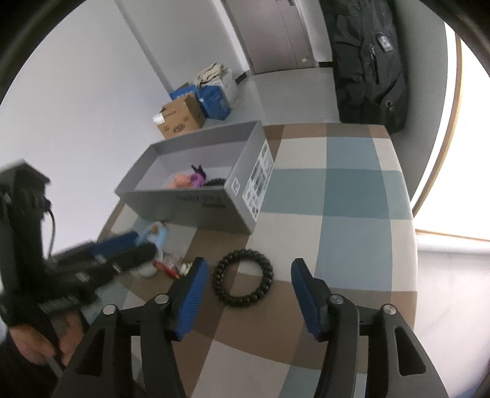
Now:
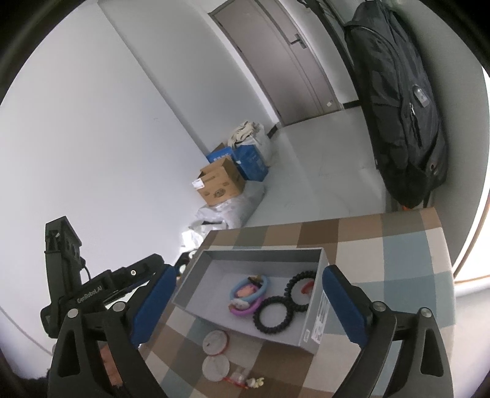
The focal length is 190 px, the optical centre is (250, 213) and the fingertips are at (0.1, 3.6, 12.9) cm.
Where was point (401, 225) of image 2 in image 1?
[347, 132]
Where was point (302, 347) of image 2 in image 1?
[231, 199]
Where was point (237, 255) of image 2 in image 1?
[179, 143]
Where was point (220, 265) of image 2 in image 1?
[164, 161]
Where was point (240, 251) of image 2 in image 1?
[182, 137]
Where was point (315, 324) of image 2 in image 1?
[248, 185]
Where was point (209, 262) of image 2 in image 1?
[154, 158]
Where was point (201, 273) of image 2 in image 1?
[146, 167]
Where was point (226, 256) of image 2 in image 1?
[170, 147]
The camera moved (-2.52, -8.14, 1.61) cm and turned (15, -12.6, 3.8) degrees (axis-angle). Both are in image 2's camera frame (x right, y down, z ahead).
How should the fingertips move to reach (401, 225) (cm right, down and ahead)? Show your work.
In image 1: (347, 132)
Lens distortion: too large to triangulate
Estimated depth ≈ 19.0 cm
Right of the camera ≈ 19.9 cm
Down from the camera ≈ 1.6 cm
Offset = (right, down, depth) − fingertips = (19.9, 1.6, 19.0) − (0.1, 3.6, 12.9) = (19.8, -2.0, 6.1) cm
Would closing now pinch that exact spot? no
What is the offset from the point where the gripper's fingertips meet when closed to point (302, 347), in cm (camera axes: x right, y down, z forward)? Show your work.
In image 1: (231, 199)
Lens distortion: too large to triangulate
Estimated depth ≈ 11.6 cm
Right of the camera ≈ 4.1 cm
Down from the camera ≈ 10.4 cm
Offset = (right, down, depth) − fingertips = (4.1, 10.4, 11.6) − (0.1, 3.6, 12.9) = (4.0, 6.8, -1.3) cm
Would closing now pinch that exact spot? no
